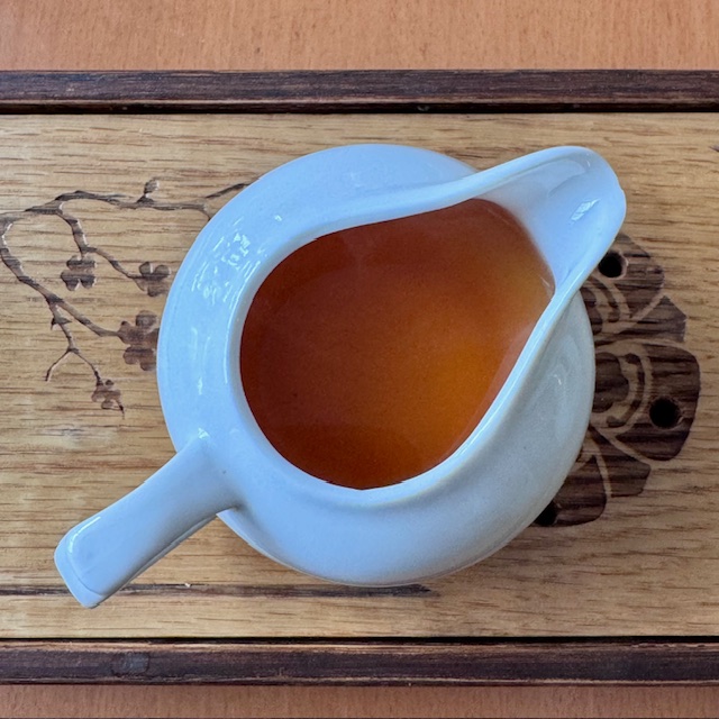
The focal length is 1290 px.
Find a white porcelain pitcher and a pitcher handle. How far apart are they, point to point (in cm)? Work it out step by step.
White porcelain pitcher: pixel (302, 500), depth ≈ 23.5 cm
Pitcher handle: pixel (143, 526), depth ≈ 22.4 cm
Offset across the image ≈ 2.8 cm
Depth offset = 23.5 − 22.4 = 1.1 cm
Distance = √(offset across the image² + depth offset²) = √(2.8² + 1.1²) = 3.0 cm
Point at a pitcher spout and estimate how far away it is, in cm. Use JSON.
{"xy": [564, 209], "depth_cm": 24.7}
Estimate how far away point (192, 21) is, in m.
0.36
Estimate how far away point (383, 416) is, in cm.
25.8
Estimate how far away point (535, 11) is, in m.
0.36
